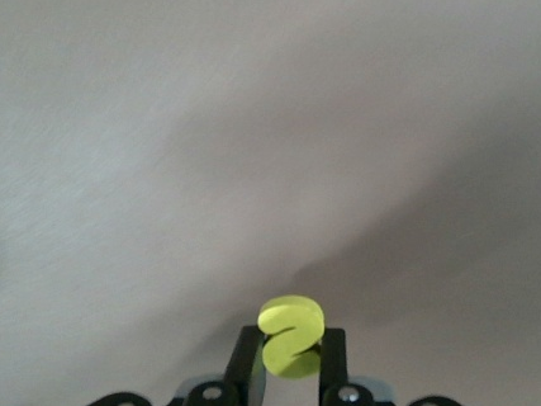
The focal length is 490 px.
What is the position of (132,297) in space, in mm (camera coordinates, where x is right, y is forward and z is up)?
(-51, 193, -35)

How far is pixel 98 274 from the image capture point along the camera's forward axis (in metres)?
0.191

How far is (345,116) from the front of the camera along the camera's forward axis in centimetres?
18.2

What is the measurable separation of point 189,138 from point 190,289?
0.057 metres

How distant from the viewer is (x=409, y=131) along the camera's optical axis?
0.600 ft

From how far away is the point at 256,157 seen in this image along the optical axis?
185mm

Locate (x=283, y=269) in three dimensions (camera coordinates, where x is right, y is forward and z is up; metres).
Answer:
(0.005, 0.191, -0.025)

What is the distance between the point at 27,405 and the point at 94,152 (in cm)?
9.9

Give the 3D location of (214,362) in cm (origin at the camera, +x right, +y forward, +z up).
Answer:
(-2.1, 19.7, -6.2)

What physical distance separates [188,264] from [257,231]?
2.9cm

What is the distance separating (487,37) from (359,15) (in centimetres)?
5.0

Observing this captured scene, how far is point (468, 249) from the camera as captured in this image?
189mm

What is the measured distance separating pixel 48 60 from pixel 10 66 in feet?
0.043

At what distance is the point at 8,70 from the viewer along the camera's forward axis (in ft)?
0.595

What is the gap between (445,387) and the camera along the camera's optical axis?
0.198m

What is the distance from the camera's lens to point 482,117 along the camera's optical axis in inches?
7.15

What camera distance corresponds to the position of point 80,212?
188 millimetres
